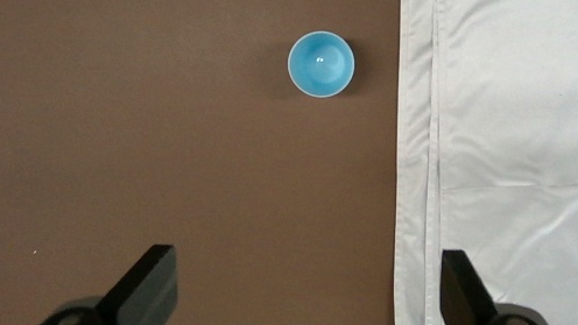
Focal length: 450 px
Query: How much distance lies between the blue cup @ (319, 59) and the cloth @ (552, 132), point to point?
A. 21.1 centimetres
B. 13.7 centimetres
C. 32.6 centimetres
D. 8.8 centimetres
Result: C
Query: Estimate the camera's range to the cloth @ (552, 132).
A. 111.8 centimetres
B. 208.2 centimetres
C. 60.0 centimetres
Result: C
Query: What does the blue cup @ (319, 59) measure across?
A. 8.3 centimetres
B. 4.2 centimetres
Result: A
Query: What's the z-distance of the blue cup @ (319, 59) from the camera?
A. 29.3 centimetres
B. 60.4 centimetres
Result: B
